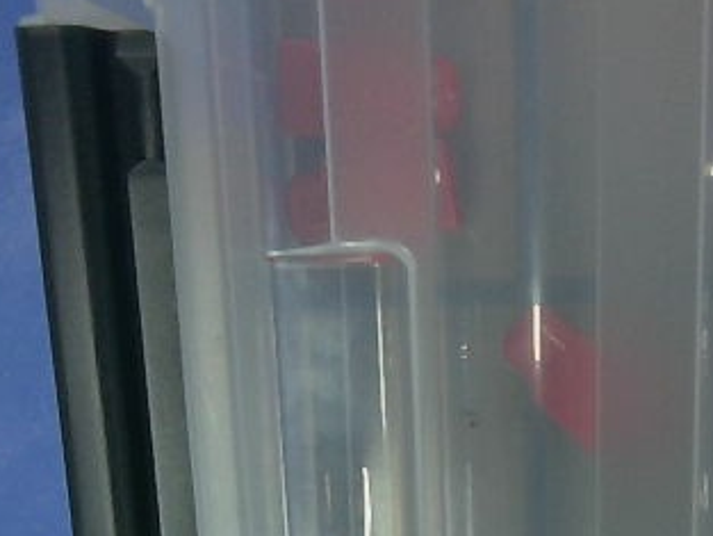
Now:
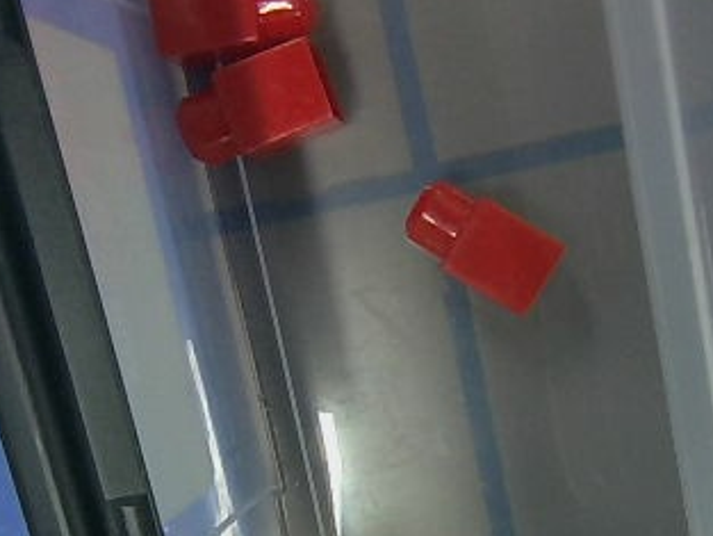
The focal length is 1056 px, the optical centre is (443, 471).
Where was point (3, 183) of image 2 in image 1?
[126, 306]
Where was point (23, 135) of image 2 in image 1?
[156, 260]
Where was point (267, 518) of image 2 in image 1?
out of view
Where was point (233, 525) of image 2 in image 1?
out of view
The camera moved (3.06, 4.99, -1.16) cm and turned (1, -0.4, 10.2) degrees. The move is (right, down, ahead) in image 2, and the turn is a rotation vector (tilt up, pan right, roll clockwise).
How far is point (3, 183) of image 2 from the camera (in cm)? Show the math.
In image 1: (126, 306)
Lens distortion: small
Without the rotation = (126, 306) rotated by (-1, 0.4, -10.2) degrees = (112, 383)
Disparity in y = 383 - 183 = 200 px
Pixels from centre = 383 - 471 = -88 px
Depth = (focal length * move down - pixels from centre * move ahead) / disparity = (1056 * 4.99 - (-88) * (-1.16)) / 200 = (5269.44 - 102.08) / 200 = 5167.36 / 200 = 25.8 cm
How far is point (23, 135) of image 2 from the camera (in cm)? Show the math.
In image 1: (156, 260)
Lens distortion: small
Without the rotation = (156, 260) rotated by (-1, 0.4, -10.2) degrees = (134, 333)
Disparity in y = 333 - 135 = 198 px
Pixels from centre = 333 - 471 = -138 px
Depth = (focal length * move down - pixels from centre * move ahead) / disparity = (1056 * 4.99 - (-138) * (-1.16)) / 198 = (5269.44 - 160.08) / 198 = 5109.36 / 198 = 25.8 cm
